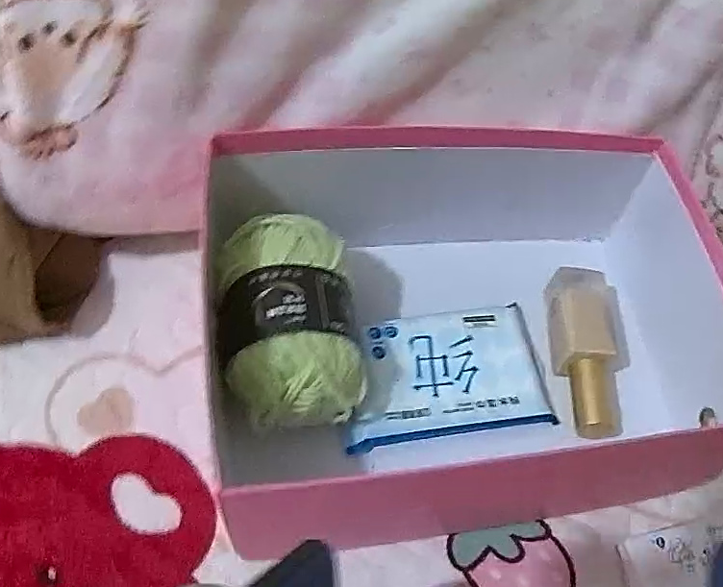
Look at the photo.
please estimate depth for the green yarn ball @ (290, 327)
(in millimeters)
358 mm
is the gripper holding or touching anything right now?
it doesn't look like it's holding or touching anything.
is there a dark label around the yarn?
yes, a black one
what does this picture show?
an open pink box with a few small things in it, including yarn and a soft packet, sitting on pink patterned fabric.
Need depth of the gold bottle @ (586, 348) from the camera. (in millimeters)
418 mm
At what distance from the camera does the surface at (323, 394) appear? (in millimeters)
354 mm
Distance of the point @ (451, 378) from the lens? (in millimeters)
415 mm
